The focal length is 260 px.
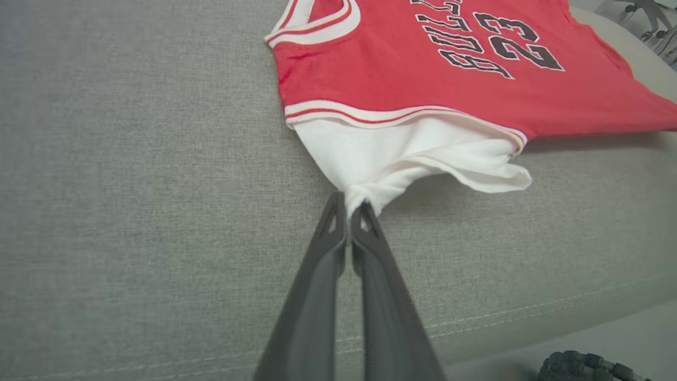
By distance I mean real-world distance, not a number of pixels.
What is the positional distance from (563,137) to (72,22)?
415 mm

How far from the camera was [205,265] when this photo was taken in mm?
135

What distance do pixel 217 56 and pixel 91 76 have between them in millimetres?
82

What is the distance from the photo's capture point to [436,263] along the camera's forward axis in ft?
0.530

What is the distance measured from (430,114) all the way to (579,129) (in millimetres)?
163

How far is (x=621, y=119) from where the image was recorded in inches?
9.25

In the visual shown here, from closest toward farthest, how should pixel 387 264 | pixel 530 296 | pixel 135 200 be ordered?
pixel 387 264 < pixel 135 200 < pixel 530 296

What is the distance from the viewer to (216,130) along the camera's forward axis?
0.164m

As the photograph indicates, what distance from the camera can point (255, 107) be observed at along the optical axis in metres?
0.176

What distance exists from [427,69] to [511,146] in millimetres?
96

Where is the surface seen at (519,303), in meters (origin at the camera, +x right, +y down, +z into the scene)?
(0.117, 0.079, 0.162)

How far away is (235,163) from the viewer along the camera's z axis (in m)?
0.158

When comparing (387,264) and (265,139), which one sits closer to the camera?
(387,264)

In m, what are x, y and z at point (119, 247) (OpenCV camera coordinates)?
(-0.114, 0.034, 0.130)

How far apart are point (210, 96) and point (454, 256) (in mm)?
194

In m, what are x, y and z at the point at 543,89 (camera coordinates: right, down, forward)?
(0.198, -0.089, 0.242)

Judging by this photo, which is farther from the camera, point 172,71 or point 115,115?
point 172,71

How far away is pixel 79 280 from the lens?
121 millimetres

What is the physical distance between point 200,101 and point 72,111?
75 millimetres

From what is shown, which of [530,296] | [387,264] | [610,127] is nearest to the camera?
[387,264]

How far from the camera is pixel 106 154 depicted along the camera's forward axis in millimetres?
145

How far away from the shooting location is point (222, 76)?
0.595 feet

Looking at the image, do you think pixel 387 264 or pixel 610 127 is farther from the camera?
pixel 610 127
